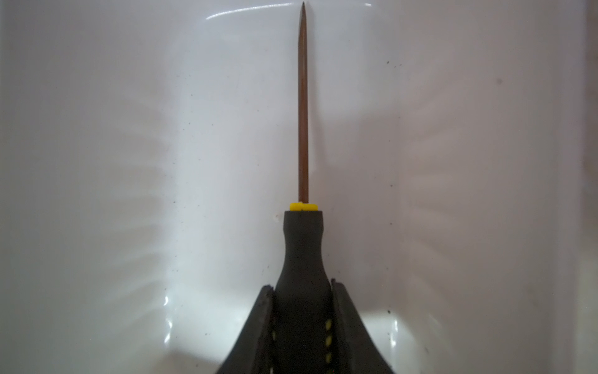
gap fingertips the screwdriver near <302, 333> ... 1.9 cm
